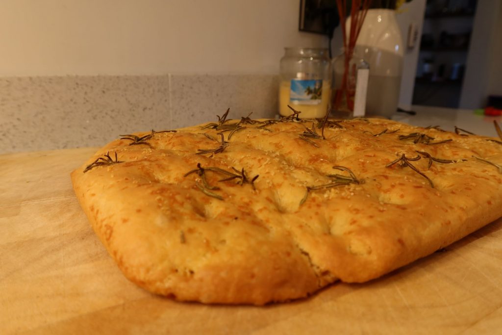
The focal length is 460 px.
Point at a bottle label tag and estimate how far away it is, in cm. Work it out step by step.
Position in the image: (361, 92)
Edges: (358, 116), (363, 68)
Size in the image = sqrt((363 - 358)^2 + (116 - 68)^2) = 48 px
Real size: about 8.4 cm
Distance = focal length * real size / size in the image = 460 * 8.4 / 48 = 80.5 cm
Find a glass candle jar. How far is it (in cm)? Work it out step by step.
Position in the image: (305, 82)
Edges: (304, 118), (306, 47)
Size in the image = sqrt((306 - 304)^2 + (118 - 47)^2) = 71 px
Real size: about 11.8 cm
Distance = focal length * real size / size in the image = 460 * 11.8 / 71 = 76.5 cm
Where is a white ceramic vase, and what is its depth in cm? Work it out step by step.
Position in the image: (381, 60)
Edges: (379, 8), (386, 117)
Size in the image = sqrt((386 - 379)^2 + (117 - 8)^2) = 109 px
Real size: about 20.7 cm
Distance = focal length * real size / size in the image = 460 * 20.7 / 109 = 87.4 cm
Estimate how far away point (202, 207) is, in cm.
41.1
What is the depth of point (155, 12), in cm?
68.0
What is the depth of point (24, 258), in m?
0.41
